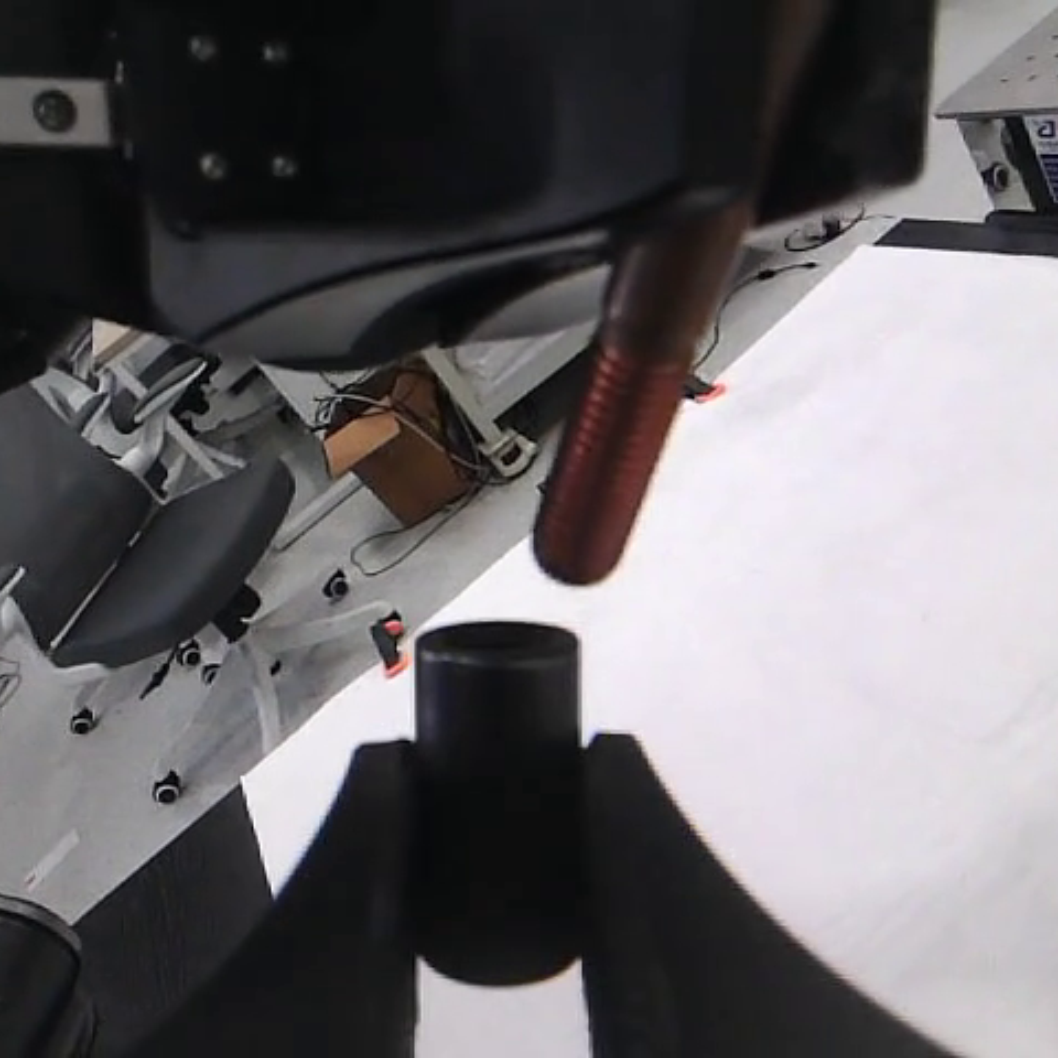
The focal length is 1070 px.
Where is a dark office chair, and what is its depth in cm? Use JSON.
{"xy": [150, 563], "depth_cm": 227.1}
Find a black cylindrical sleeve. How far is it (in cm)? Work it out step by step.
Position in the image: (497, 715)
Edge pixels: (498, 622), (498, 986)
Apparent span = 986 - 622 = 364 px
True span ≈ 3.4 cm
Depth = focal length · true span / apparent span = 1070 · 3.4 / 364 = 10.0 cm
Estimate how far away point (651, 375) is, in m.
0.096
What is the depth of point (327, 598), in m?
2.624
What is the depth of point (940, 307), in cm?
67.7
